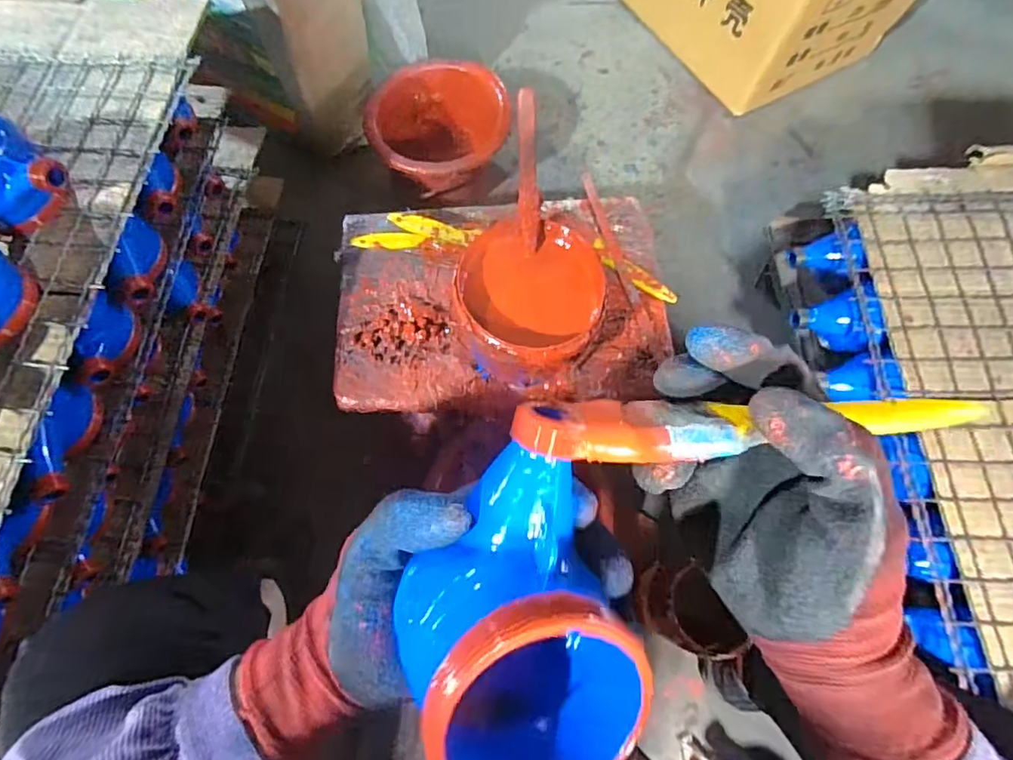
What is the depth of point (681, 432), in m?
0.207
